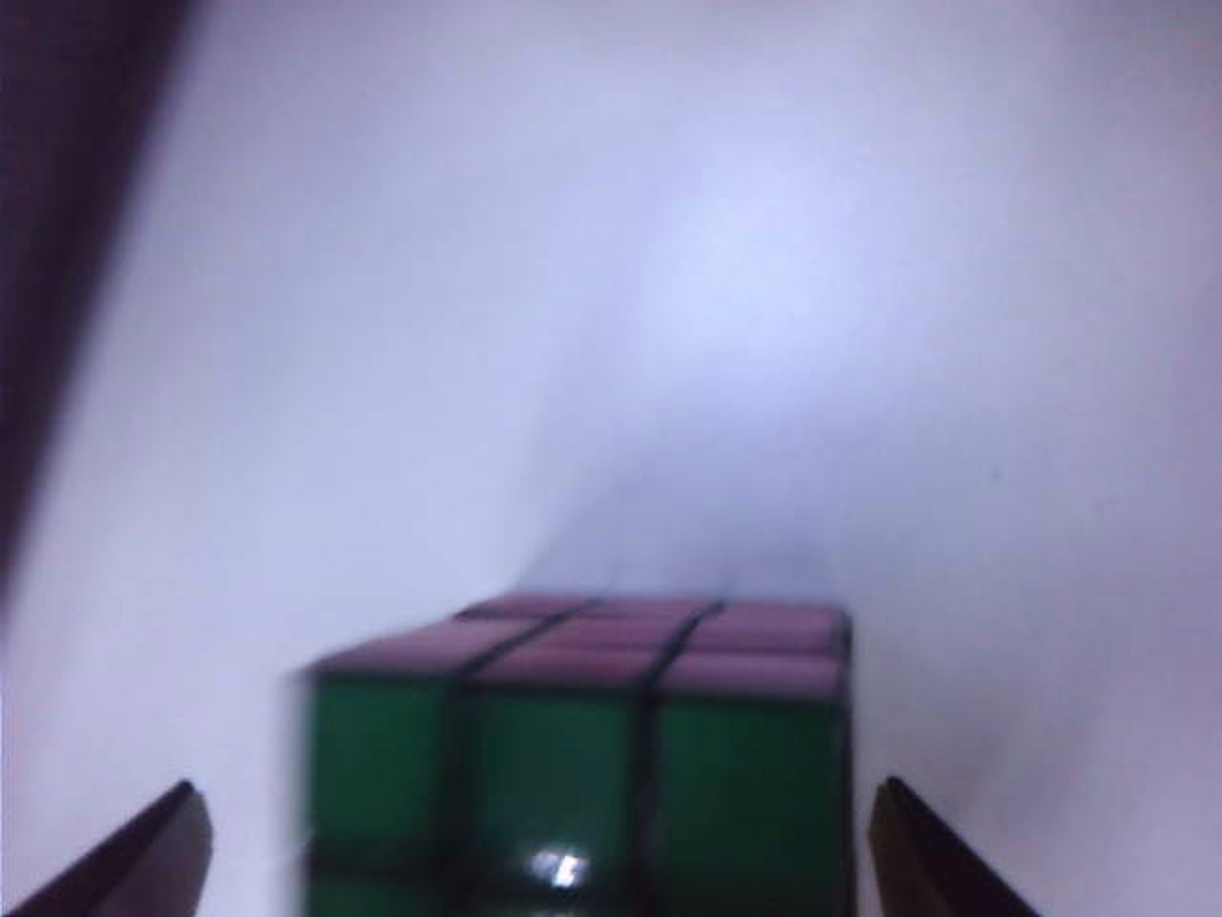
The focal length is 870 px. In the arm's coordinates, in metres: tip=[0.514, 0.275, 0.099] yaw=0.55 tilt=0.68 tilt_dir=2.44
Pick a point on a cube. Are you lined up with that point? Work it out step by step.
Cube: pixel (575, 755)
Going straight down, the gripper lands at: (540, 793)
Offset right in the image: about 0.008 m
Offset up in the image: about 0.008 m
Image right, in the arm's axes = (cos(yaw), sin(yaw)) = (cos(0.55), sin(0.55)) = (0.853, 0.523)
Image up, in the arm's axes = (-sin(yaw), cos(yaw)) = (-0.523, 0.853)
Move = offset right * image right + offset up * image up = 0.008 * (0.853, 0.523) + 0.008 * (-0.523, 0.853) = (0.003, 0.011) m
New position = tip + move = (0.514, 0.275) + (0.003, 0.011) = (0.517, 0.286) m
Distance to move = sqrt(0.003^2 + 0.011^2) = 0.011 m
Lined up (within 0.02 m)? 0.011 < 0.02, so yes
